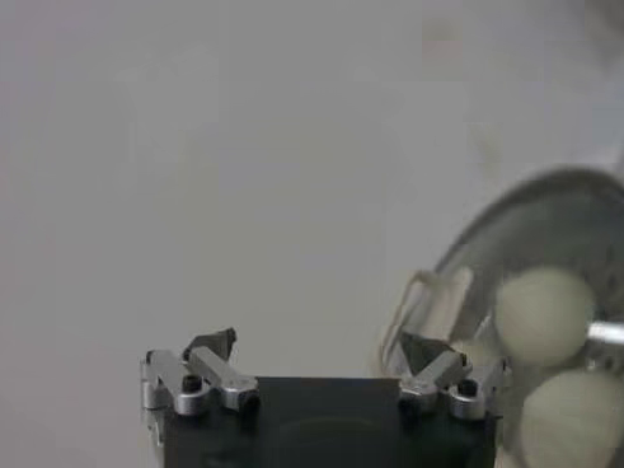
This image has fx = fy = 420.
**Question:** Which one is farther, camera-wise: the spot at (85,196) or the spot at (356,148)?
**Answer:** the spot at (356,148)

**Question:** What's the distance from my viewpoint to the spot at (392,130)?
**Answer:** 55.4 centimeters

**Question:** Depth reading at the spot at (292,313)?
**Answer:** 51.4 centimeters

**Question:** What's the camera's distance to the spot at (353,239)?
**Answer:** 53.6 centimeters

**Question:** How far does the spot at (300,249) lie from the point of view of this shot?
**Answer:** 52.1 centimeters

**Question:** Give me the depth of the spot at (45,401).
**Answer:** 44.3 centimeters

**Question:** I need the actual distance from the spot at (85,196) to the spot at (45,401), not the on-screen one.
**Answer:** 22.9 centimeters

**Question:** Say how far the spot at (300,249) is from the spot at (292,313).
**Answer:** 7.9 centimeters

